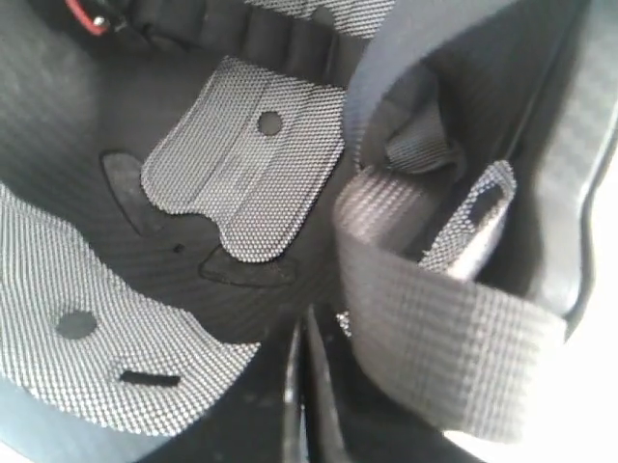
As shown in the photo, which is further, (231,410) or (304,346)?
(304,346)

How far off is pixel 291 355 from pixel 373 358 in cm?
1.8

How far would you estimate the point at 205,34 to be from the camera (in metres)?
0.210

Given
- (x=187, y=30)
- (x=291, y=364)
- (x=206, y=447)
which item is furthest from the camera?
(x=187, y=30)

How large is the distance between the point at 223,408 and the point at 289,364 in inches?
0.70

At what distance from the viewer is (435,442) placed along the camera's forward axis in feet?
0.211

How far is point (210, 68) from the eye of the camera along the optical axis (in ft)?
0.720

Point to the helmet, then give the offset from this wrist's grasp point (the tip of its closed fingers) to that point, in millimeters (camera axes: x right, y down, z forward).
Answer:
(242,174), offset (-28, -49, 90)

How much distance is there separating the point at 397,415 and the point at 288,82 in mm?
170

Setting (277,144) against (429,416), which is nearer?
(429,416)

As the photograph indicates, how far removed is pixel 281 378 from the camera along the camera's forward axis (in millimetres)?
82

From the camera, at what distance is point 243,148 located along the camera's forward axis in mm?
212

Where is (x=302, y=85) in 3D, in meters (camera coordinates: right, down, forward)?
(-0.002, -0.057, 0.214)

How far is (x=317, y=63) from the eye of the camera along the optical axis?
213mm

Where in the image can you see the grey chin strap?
(435,319)

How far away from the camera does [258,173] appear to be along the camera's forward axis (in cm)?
21.0

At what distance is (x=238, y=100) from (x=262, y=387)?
16.0 cm

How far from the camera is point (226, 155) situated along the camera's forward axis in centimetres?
21.2

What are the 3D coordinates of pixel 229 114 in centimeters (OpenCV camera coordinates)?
(-3.5, -4.4, 21.5)
